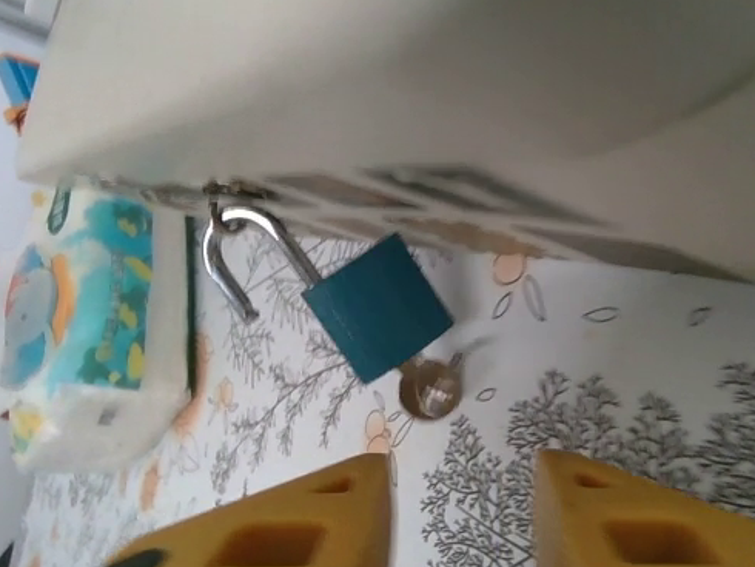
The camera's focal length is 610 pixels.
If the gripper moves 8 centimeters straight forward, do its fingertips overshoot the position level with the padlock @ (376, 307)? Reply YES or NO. YES
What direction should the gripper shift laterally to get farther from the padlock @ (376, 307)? Right
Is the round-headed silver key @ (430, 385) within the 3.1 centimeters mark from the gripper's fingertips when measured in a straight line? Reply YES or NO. NO
